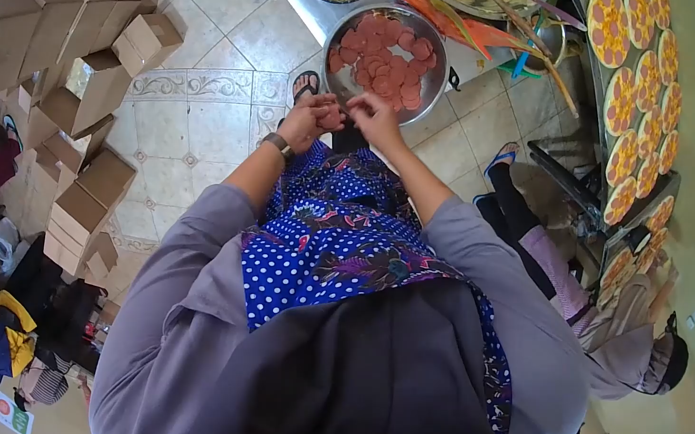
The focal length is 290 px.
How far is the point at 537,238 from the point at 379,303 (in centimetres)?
107.4

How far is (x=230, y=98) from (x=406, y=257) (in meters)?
1.159

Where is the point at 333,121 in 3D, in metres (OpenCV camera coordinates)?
(-0.024, -0.174, 0.511)

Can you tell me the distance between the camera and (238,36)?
935mm

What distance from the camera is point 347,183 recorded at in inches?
17.45

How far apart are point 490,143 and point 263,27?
1184 millimetres

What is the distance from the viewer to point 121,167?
120.3 cm

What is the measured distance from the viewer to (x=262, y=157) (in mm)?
416

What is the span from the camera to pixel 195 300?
0.171 meters

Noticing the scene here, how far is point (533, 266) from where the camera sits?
0.925m

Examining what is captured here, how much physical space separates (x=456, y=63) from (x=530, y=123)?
968mm

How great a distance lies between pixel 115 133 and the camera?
42.90 inches

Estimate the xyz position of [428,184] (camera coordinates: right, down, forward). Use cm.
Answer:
(12.9, -5.1, 44.8)

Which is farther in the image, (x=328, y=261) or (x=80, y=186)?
(x=80, y=186)

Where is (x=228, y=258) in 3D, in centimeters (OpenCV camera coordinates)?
(-9.5, 3.4, 22.0)

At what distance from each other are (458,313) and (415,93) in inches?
21.19

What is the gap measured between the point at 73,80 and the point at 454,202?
58.37 inches

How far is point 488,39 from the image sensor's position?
54.8cm

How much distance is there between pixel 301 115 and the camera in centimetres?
44.1
